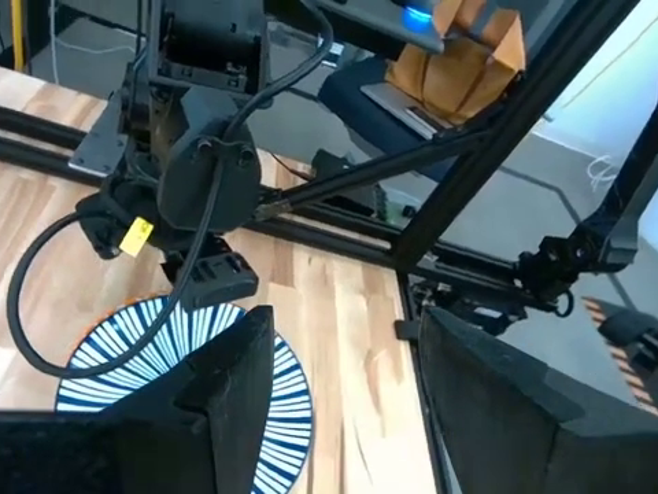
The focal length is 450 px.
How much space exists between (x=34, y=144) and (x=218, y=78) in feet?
1.222

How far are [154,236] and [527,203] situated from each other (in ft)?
8.411

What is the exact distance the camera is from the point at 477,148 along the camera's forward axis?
520 millimetres

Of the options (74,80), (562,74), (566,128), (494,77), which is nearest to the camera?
(562,74)

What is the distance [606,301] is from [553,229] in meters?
0.470

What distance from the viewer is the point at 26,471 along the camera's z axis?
3.5cm

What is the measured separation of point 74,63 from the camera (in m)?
1.887

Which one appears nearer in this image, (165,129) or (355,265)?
(165,129)

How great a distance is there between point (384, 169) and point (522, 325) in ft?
4.884

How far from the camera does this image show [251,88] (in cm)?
31.1

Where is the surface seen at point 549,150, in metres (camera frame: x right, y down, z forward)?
(1.411, -0.623, 2.974)

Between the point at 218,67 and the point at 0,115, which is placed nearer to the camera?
the point at 218,67

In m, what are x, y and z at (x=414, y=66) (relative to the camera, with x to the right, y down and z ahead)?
(0.292, -0.622, 1.561)

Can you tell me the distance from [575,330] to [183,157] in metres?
2.053

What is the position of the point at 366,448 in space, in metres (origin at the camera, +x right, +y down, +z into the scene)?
(0.037, 0.203, 0.449)

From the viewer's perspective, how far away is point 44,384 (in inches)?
14.08

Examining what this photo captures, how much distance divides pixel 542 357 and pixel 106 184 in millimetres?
1751

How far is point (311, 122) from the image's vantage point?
2156mm

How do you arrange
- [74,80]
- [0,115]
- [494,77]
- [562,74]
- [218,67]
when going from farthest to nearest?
[74,80] → [494,77] → [0,115] → [562,74] → [218,67]

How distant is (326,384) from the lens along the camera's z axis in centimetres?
47.8

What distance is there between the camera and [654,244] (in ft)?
8.864

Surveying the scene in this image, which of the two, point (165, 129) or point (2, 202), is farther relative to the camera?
point (2, 202)

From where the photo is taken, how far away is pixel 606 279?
2298 mm
